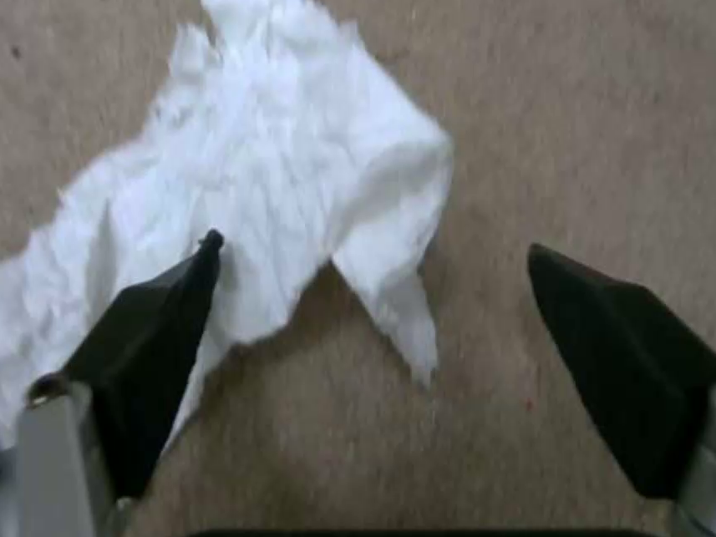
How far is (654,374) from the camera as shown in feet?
0.267

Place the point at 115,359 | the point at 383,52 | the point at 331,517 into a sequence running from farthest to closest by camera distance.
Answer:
the point at 383,52 → the point at 331,517 → the point at 115,359

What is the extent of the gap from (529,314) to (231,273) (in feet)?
0.339

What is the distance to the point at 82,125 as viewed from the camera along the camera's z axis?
155mm

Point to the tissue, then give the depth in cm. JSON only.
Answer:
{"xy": [278, 162], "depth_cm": 13.7}

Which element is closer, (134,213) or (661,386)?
(661,386)

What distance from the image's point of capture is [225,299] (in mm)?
132

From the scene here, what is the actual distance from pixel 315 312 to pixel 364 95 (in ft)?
0.194

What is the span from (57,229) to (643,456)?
173 millimetres

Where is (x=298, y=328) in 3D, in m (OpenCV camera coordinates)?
(-0.021, 0.016, 0.147)

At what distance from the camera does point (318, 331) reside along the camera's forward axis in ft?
0.481

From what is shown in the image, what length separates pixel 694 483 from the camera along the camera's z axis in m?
0.076

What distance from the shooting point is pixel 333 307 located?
0.150m

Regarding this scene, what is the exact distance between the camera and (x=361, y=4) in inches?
7.22

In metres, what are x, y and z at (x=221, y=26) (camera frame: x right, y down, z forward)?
(-0.052, -0.070, 0.155)

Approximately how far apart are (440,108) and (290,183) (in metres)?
0.073

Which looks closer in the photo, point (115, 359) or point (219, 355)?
point (115, 359)

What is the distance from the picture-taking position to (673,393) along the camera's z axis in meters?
0.077
